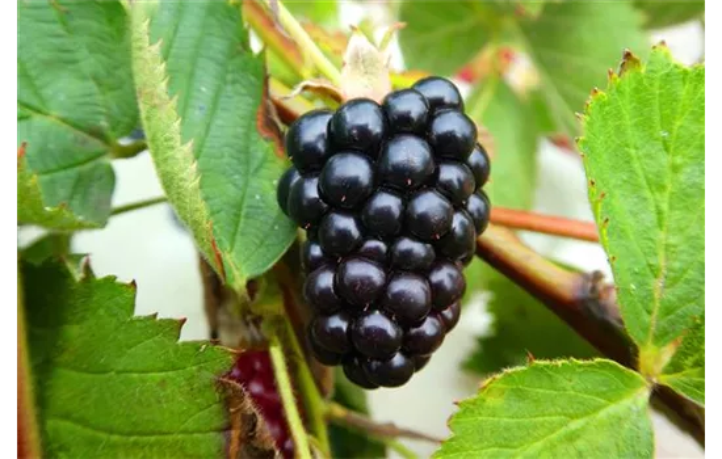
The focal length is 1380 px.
the blackberry at column 385, row 226_width: 2.0 centimetres
deeper of the reddish-brown stem at column 579, row 308 and the blackberry at column 385, row 226: the reddish-brown stem
est. length of the blackberry at column 385, row 226: 3.0 centimetres
